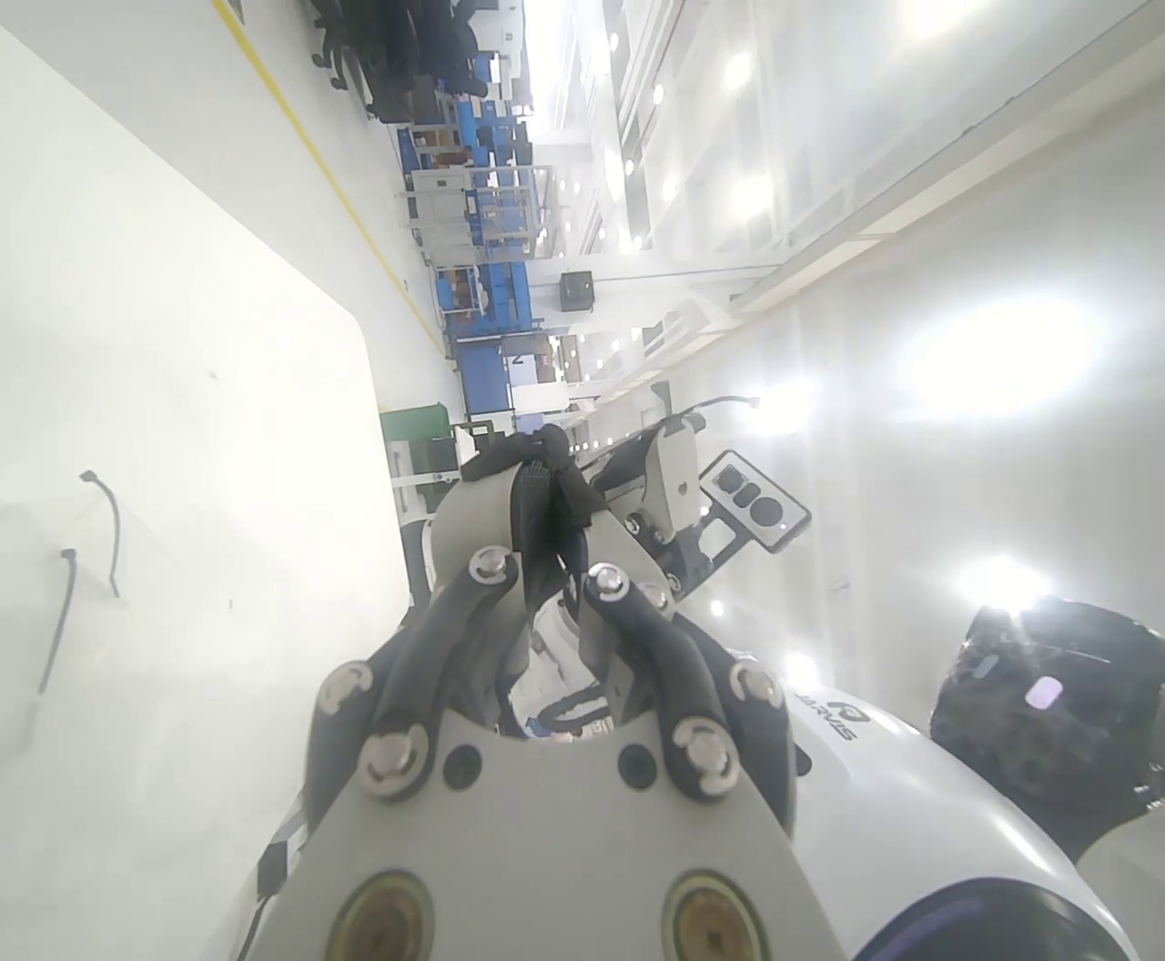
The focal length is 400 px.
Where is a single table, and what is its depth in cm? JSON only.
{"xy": [183, 273], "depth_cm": 35.6}
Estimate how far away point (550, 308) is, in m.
5.68
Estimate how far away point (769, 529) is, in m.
0.25
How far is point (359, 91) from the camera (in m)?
2.98
